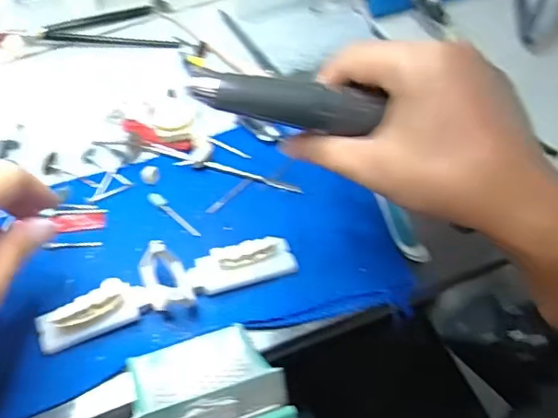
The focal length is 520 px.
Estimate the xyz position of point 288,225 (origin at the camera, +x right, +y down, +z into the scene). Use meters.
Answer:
(0.005, 0.013, 0.384)

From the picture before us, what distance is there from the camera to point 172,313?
0.333m

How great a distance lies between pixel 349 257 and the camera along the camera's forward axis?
372 millimetres

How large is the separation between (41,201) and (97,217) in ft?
0.328

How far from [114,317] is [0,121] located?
224 millimetres

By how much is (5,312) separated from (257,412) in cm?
18.7

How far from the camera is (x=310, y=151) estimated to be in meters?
0.310

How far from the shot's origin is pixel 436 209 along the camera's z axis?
10.87 inches

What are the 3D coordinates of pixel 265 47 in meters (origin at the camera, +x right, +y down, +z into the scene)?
(-0.016, -0.145, 0.505)

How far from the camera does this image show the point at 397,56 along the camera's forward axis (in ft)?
0.907

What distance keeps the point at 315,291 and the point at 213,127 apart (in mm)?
164

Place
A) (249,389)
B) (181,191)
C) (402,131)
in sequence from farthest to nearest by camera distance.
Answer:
(181,191), (402,131), (249,389)

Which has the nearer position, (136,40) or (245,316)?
(245,316)

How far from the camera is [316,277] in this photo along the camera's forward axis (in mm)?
360

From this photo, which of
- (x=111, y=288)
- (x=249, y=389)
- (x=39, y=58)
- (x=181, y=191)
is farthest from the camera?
(x=39, y=58)

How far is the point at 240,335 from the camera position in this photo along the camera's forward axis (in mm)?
319

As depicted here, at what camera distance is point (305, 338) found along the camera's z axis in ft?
1.103

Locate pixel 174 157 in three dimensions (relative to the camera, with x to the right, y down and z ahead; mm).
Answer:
(-84, -39, 412)

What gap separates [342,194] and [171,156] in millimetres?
135

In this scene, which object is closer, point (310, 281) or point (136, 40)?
point (310, 281)

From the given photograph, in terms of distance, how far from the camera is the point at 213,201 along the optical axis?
39.1 centimetres

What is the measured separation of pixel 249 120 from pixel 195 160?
0.204 ft

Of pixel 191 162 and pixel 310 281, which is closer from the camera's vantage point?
pixel 310 281
